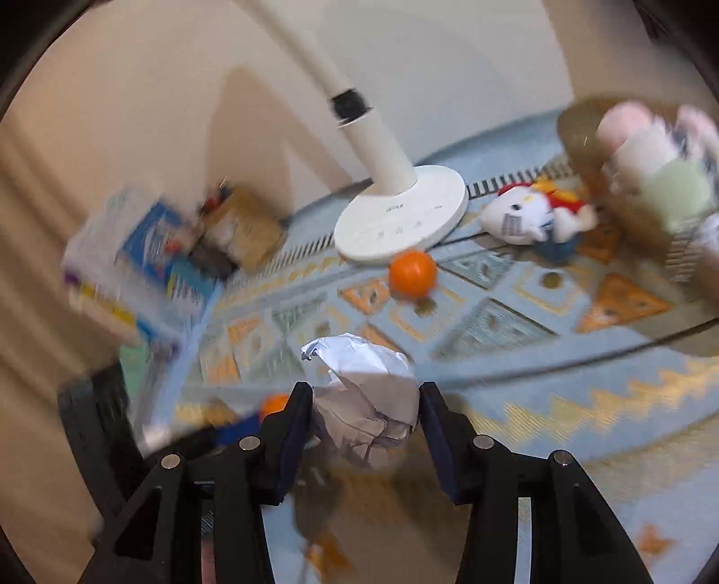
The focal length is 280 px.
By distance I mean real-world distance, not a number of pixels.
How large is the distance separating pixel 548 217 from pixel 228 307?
42.9cm

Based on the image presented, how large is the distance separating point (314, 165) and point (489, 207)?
266 millimetres

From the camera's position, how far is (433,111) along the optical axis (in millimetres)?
260

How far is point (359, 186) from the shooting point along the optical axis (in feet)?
1.20

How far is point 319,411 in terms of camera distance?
0.10 metres

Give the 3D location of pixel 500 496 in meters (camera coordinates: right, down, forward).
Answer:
(0.034, 0.044, 0.053)

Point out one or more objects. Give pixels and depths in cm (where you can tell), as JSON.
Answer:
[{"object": "held orange", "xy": [275, 402]}, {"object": "crumpled paper ball", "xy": [366, 404], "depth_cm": 9.9}, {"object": "basket", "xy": [580, 130]}]

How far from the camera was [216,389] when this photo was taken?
0.30 meters

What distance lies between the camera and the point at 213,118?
27.5 cm

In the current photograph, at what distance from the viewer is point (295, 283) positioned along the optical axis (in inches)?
12.87

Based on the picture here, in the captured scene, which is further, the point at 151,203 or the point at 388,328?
the point at 151,203

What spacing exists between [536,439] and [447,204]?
210mm

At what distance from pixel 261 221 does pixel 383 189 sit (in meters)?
0.19

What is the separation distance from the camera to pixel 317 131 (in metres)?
0.30

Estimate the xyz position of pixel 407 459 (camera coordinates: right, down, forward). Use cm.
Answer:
(2.7, 8.7, 15.4)

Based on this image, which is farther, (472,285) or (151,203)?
(151,203)

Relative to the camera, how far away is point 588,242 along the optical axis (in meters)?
0.16

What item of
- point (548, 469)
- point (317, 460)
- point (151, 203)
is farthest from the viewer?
point (151, 203)
